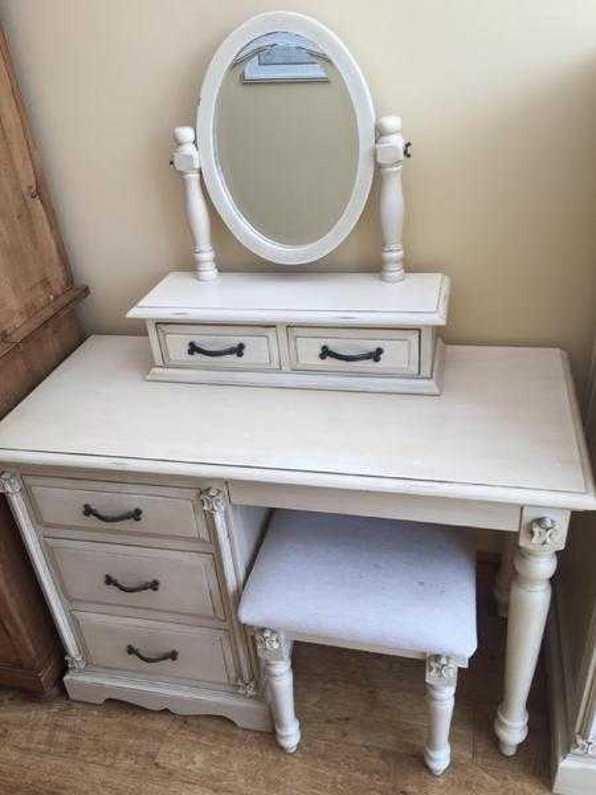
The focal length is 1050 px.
The actual distance between the mirror glass at pixel 288,138 and the stool cushion at pixel 366,584 is close to 0.92 m.
From the viewpoint of this photo, the small drawer unit at pixel 299,330 is 2.15 m away.
The distance from the mirror frame at pixel 209,143 to the small drawer unit at pixel 299,330 is 0.44 m.
The segment joining the spot at pixel 439,60 and the spot at pixel 354,367 has a length of 0.63 m.
In this image, the depth of the mirror frame at pixel 209,143 is roughly 2.20 m.
